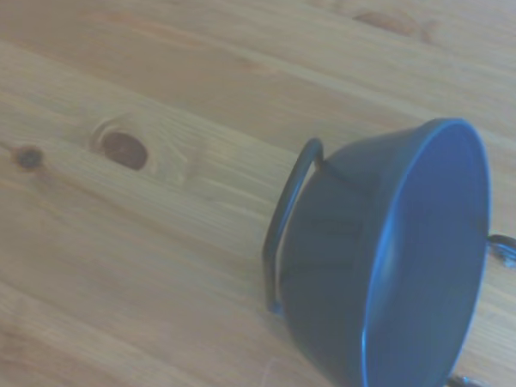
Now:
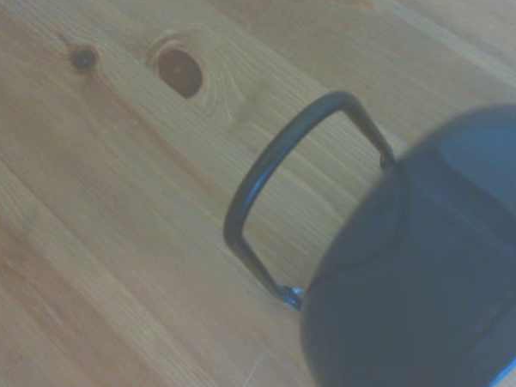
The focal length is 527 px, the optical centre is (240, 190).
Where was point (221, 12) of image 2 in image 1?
[146, 94]
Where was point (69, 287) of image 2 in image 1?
[76, 360]
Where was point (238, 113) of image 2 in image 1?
[185, 172]
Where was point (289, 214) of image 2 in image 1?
[252, 241]
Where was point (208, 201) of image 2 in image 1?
[181, 249]
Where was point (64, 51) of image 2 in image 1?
[8, 156]
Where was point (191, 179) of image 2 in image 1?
[162, 236]
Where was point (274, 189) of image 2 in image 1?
[233, 225]
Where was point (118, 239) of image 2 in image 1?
[110, 305]
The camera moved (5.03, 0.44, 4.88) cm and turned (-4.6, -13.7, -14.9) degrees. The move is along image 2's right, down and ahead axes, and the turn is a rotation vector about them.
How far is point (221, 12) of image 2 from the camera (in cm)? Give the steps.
Match in image 1: (146, 94)
Lens distortion: small
Corrected for the turn = (146, 94) rotated by (4.6, 13.7, 14.9) degrees = (305, 46)
Disparity in x = 305 - 221 = 84 px
Pixels from centre = 305 - 240 = 65 px
Depth = (focal length * move right - pixels from centre * move ahead) / disparity = (527 * 5.03 - 65 * 4.88) / 84 = (2650.81 - 317.2) / 84 = 2333.61 / 84 = 27.8 cm
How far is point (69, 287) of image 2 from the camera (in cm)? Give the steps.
Match in image 1: (76, 360)
Lens distortion: small
Corrected for the turn = (76, 360) rotated by (4.6, 13.7, 14.9) degrees = (178, 279)
Disparity in x = 178 - 69 = 109 px
Pixels from centre = 178 - 240 = -62 px
Depth = (focal length * move right - pixels from centre * move ahead) / disparity = (527 * 5.03 - (-62) * 4.88) / 109 = (2650.81 - (-302.56)) / 109 = 2953.37 / 109 = 27.1 cm
